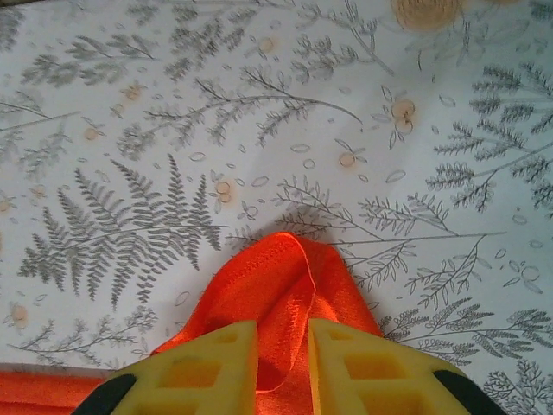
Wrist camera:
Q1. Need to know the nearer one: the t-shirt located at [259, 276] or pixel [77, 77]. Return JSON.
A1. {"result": "t-shirt located at [259, 276]"}

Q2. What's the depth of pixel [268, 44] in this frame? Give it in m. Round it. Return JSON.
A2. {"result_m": 0.21}

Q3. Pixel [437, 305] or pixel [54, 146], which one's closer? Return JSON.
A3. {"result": "pixel [437, 305]"}

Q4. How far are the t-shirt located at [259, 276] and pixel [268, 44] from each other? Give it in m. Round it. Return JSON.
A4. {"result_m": 0.14}

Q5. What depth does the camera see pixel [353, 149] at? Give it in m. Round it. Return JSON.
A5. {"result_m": 0.20}

